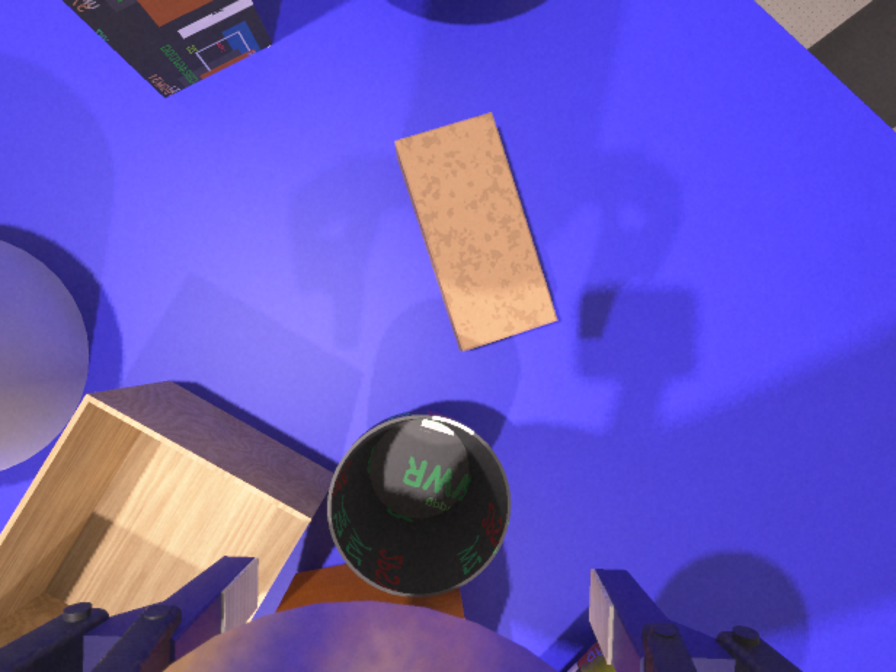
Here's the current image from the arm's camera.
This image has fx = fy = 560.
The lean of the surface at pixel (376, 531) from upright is 11°.
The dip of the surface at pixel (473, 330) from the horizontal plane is 0°.
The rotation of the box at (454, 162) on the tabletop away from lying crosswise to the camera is 72°.
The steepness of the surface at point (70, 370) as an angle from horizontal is 90°.
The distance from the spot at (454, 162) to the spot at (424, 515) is 14 cm.
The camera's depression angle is 87°.
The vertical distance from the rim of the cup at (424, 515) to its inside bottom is 5 cm.
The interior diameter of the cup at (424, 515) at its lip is 5 cm.
